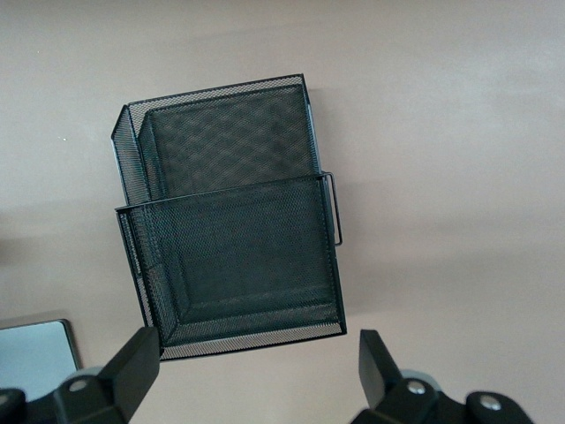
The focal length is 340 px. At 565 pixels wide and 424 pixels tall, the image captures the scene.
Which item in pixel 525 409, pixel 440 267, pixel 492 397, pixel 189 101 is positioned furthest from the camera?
pixel 525 409

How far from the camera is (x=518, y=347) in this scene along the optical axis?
1.904 ft

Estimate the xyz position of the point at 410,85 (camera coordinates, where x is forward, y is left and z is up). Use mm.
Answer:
(520, -193, 196)

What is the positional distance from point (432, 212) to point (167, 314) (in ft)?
1.418

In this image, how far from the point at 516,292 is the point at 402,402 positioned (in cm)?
59.1

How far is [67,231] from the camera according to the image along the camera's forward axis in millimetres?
559

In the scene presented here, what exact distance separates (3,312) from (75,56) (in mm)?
446

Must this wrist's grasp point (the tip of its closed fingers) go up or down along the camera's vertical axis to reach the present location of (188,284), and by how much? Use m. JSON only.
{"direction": "down", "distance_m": 0.054}

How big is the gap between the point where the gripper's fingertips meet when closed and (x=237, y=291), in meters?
0.396

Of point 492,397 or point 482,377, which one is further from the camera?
point 482,377

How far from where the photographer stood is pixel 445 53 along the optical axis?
51.2 centimetres

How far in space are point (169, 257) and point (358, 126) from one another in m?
0.350

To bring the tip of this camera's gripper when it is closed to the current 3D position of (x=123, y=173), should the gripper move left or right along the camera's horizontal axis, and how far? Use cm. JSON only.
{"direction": "left", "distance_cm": 19.0}

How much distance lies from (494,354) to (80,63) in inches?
32.59

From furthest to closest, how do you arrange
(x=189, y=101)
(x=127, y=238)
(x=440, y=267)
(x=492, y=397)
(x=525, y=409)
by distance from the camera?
(x=525, y=409), (x=440, y=267), (x=189, y=101), (x=127, y=238), (x=492, y=397)

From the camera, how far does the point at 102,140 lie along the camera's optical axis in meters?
0.537

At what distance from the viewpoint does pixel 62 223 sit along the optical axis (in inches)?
21.93

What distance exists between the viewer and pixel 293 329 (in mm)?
439

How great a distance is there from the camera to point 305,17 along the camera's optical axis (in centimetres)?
50.8

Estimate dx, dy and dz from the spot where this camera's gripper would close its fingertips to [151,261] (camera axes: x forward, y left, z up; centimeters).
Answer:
(29.1, 16.7, -0.4)

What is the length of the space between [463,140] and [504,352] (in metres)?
0.369

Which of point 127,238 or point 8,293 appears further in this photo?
point 8,293

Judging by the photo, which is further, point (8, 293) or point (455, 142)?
point (8, 293)

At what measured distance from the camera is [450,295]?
568mm

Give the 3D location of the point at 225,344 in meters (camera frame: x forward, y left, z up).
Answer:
(0.434, 0.076, -0.167)

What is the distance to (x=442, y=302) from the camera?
570 millimetres

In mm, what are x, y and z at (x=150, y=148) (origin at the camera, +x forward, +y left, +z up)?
(511, 202, 97)
